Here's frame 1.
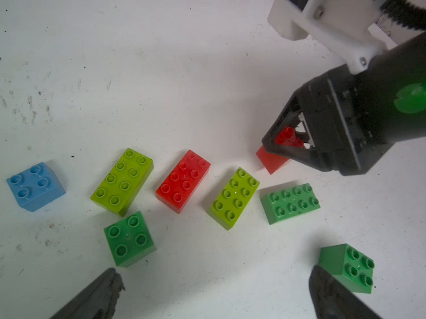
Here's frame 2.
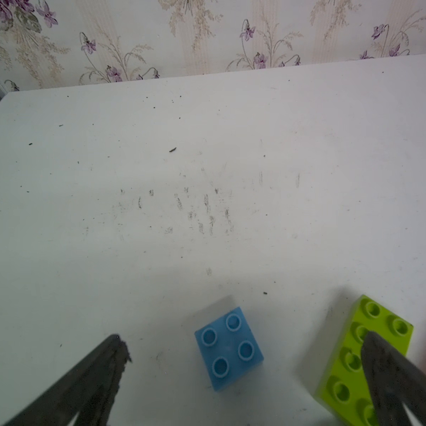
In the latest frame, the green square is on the right.
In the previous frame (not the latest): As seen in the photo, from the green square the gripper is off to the right.
